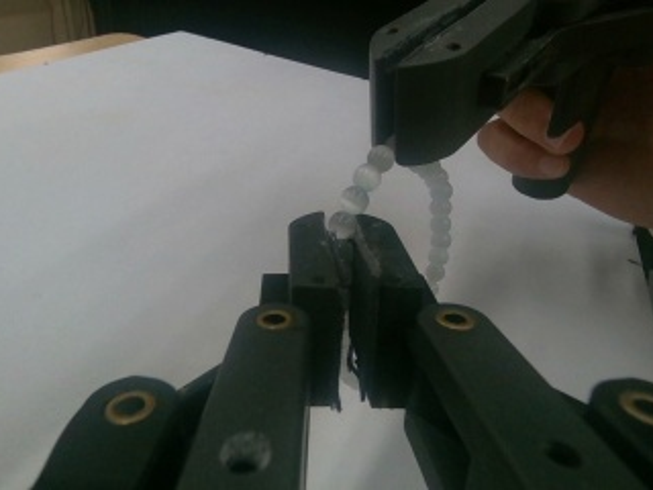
farther from camera (the spot at pixel (x=454, y=409) vs the spot at pixel (x=313, y=254)):
the spot at pixel (x=313, y=254)
Distance (the spot at pixel (x=454, y=409), the spot at pixel (x=313, y=254)):
0.04 m
the spot at pixel (x=476, y=119) distance from the spot at pixel (x=196, y=341):
0.13 m
the spot at pixel (x=233, y=188) or the spot at pixel (x=476, y=119) in front:
the spot at pixel (x=476, y=119)
closer to viewer the spot at pixel (x=311, y=207) vs the spot at pixel (x=196, y=341):
the spot at pixel (x=196, y=341)
the spot at pixel (x=233, y=188) → the spot at pixel (x=311, y=207) length:
0.05 m
